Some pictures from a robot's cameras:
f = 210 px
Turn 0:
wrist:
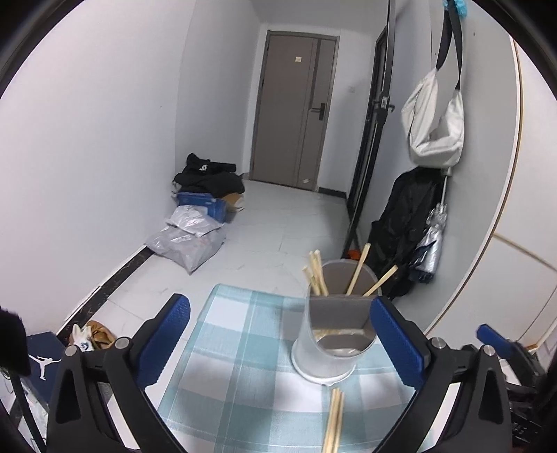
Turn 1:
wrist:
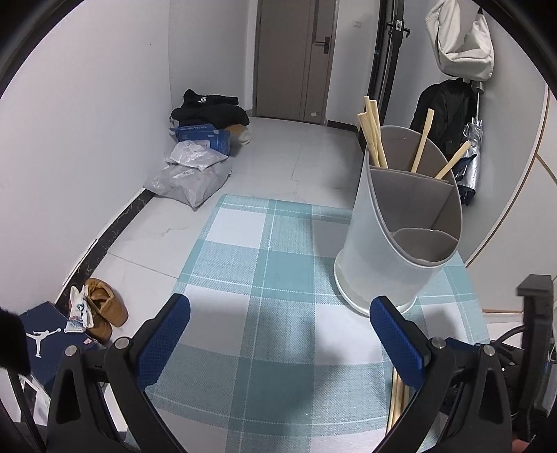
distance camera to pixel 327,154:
1572 millimetres.
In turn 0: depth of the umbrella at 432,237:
465 millimetres.
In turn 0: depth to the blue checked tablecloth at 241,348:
332 millimetres.
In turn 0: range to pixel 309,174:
2518 millimetres.
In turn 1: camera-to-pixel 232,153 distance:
1458 millimetres.
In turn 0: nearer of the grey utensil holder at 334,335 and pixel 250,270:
The grey utensil holder at 334,335.
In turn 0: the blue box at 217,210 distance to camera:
1374 millimetres.
